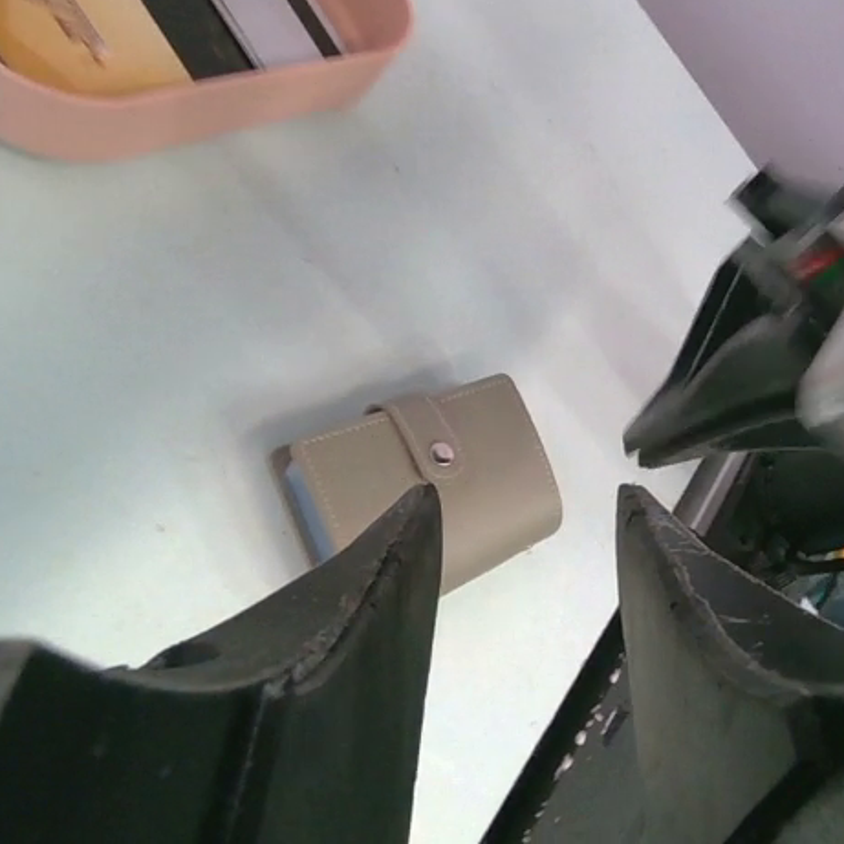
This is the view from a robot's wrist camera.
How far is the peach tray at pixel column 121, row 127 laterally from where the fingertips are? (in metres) Left: 0.139 metres.
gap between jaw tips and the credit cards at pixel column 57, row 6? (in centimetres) 25.3 centimetres.
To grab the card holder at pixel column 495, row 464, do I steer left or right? Left.
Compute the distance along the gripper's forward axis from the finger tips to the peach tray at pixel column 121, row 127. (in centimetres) 16.3 centimetres.
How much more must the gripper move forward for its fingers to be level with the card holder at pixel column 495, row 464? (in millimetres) 101 millimetres.
